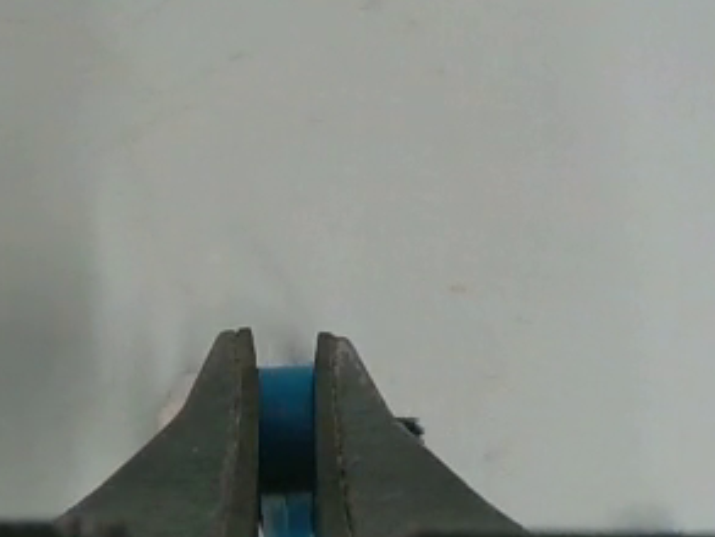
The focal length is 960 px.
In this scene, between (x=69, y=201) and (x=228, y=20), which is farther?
(x=228, y=20)

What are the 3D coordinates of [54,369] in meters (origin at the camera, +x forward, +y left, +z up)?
(0.221, 0.071, -0.024)

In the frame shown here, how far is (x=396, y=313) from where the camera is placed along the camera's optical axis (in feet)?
0.883

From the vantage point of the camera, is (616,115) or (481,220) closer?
(481,220)

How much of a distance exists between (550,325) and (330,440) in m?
0.204

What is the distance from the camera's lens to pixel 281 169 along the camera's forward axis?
10.26 inches

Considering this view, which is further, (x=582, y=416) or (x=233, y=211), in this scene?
(x=582, y=416)

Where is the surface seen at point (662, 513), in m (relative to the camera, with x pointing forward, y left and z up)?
(0.301, -0.093, -0.075)

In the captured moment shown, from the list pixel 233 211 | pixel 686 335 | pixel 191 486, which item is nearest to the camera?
pixel 191 486

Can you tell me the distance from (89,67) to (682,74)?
21.3cm

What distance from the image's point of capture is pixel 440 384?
10.67 inches

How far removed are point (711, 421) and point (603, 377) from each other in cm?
4.6

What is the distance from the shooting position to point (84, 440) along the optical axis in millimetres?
221

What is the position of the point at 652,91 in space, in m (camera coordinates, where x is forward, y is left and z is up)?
(0.337, -0.102, 0.062)

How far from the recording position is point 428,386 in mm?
269

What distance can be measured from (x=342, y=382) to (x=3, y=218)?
0.135 m

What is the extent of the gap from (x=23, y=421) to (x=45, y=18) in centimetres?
10.1

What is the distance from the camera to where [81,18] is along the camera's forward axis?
0.792ft

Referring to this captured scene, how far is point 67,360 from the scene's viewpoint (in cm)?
22.3

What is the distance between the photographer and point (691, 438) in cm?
31.3

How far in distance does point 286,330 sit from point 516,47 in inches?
4.98

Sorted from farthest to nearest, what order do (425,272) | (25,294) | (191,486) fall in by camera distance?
(425,272)
(25,294)
(191,486)

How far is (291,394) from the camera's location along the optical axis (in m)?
0.116
